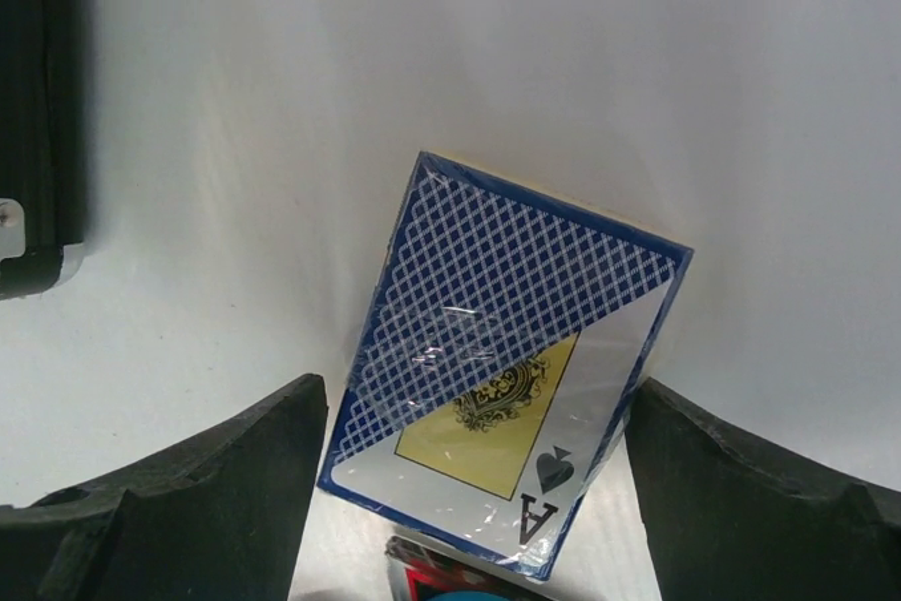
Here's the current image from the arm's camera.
Query: What gripper opening do I need for the blue card deck? Use a full sentence.
Result: Width-wise, the blue card deck comes in at 65mm.
Query: What's the camera's distance to the blue card deck? Use a full sentence.
Result: The estimated depth of the blue card deck from the camera is 133mm.
